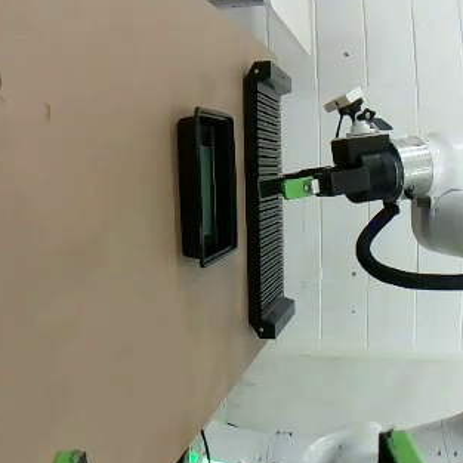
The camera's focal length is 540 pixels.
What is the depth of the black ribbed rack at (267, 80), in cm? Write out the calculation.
True size ≈ 46.8 cm
Opposite edges: (266, 61), (270, 337)
Apparent size = √((270 − 266)² + (337 − 61)²) = 276 px
Depth = focal length × true size ÷ apparent size = 540 × 46.8 ÷ 276 = 91.6 cm
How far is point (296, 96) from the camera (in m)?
2.026
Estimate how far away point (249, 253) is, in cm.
89.7
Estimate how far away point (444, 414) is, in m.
2.030
